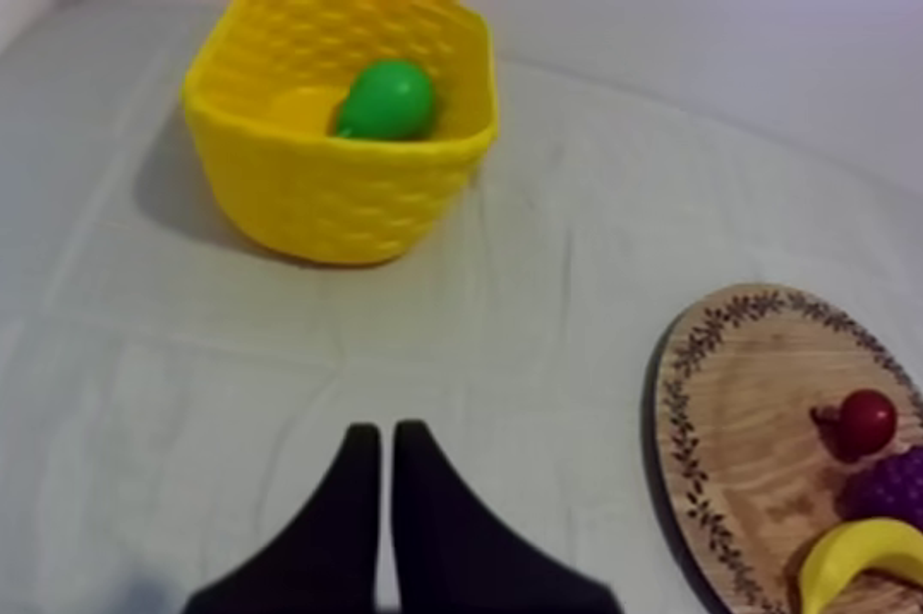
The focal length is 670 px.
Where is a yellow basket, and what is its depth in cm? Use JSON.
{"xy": [335, 199], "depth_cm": 39.3}
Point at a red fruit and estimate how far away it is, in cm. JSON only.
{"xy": [863, 422], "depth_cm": 37.8}
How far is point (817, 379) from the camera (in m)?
0.437
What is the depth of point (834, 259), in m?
0.541
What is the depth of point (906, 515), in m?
0.338
